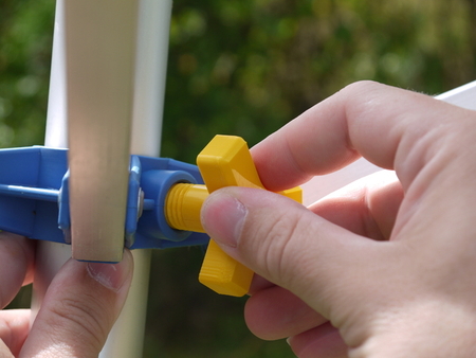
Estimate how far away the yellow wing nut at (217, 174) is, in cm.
25.5
